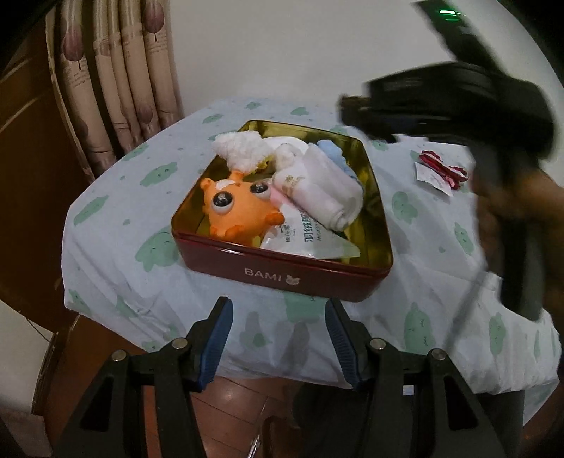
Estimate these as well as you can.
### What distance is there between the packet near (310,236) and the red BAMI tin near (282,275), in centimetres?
Looks like 4.2 centimetres.

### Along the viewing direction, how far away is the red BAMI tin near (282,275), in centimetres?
Somewhere near 15.9 centimetres.

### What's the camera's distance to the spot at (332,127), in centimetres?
About 41.6 centimetres.

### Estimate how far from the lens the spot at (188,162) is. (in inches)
11.6 inches from the camera.

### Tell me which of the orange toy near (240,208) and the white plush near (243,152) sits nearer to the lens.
The orange toy is closer to the camera.

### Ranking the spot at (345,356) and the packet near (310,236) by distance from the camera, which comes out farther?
The farther one is the packet near (310,236).

